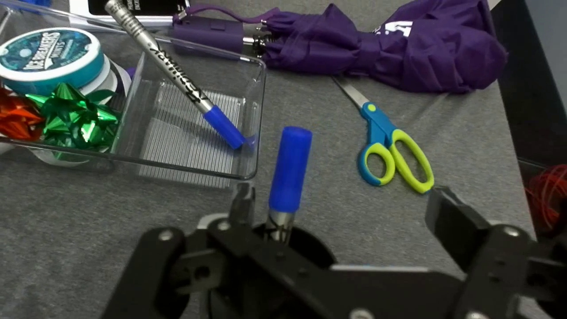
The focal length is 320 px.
- Along whichever side is longest, how long is the blue cap @ (294,143)?
a) 84 mm
b) 42 mm
- b) 42 mm
- The blue cap @ (294,143): how wide?
- 15 mm.
- Need depth of the marker @ (235,138) from the camera.
a) 315 mm
b) 163 mm
c) 608 mm
- a) 315 mm
- Estimate how far from the lens the blue cap @ (294,143) is.
a) 233 mm
b) 156 mm
- b) 156 mm
- Depth reading at the purple umbrella?
a) 392 mm
b) 838 mm
- a) 392 mm
- How far are the crinkled green foil bow @ (81,121) and the marker @ (235,138) from each other?
a) 127 mm
b) 253 mm
- a) 127 mm
